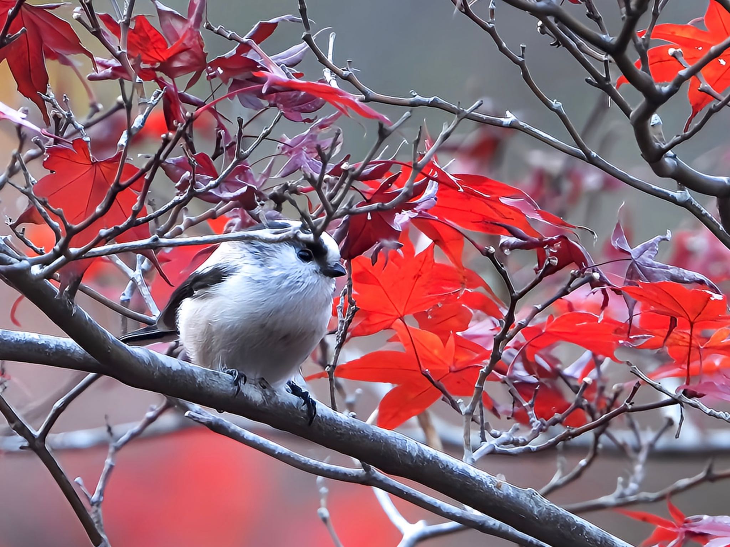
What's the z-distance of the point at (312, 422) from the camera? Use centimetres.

about 36.4cm

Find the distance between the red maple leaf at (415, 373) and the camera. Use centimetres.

about 38.7cm

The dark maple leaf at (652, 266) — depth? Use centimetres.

about 36.7cm

